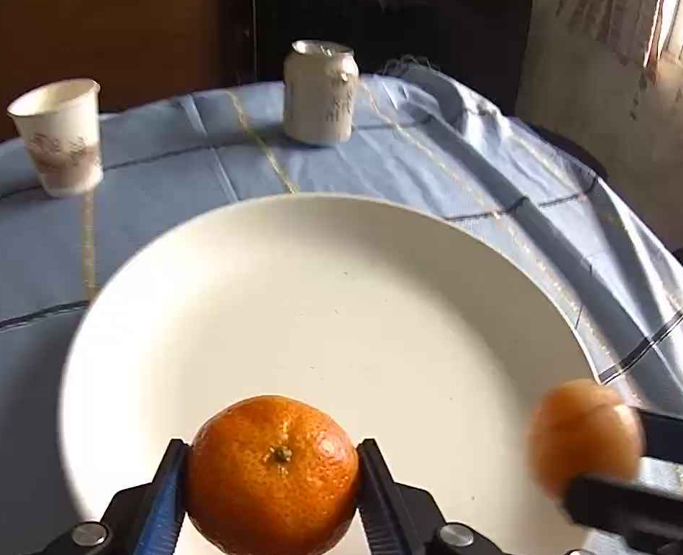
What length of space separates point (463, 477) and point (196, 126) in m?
0.378

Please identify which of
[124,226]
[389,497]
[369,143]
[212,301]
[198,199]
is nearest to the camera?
[389,497]

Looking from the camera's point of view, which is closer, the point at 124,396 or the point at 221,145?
the point at 124,396

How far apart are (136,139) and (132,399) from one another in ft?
0.964

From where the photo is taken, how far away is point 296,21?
1.004 meters

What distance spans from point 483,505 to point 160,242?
0.208 metres

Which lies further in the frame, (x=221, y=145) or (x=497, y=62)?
(x=497, y=62)

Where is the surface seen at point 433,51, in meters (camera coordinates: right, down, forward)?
(0.300, -0.695, 1.216)

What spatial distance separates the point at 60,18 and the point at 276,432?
1.143 metres

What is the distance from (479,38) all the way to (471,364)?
4.491 ft

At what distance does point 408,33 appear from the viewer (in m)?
1.147

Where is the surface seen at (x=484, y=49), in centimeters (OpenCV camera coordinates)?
(49.5, -76.3, 127.9)

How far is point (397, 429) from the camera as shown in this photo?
200 mm

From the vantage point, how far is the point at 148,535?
2.71 inches

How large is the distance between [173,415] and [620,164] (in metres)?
1.566

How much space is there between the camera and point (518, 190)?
37.8cm

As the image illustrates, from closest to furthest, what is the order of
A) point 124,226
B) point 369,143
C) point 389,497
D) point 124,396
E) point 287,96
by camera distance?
point 389,497 < point 124,396 < point 124,226 < point 287,96 < point 369,143

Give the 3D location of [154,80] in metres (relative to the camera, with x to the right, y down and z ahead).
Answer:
(-0.452, -0.527, 0.990)

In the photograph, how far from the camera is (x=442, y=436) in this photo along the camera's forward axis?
0.657ft

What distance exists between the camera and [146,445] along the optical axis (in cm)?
16.4

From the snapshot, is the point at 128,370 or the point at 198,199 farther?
the point at 198,199

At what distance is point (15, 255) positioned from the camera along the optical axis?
0.823ft

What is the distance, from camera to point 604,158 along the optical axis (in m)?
1.303
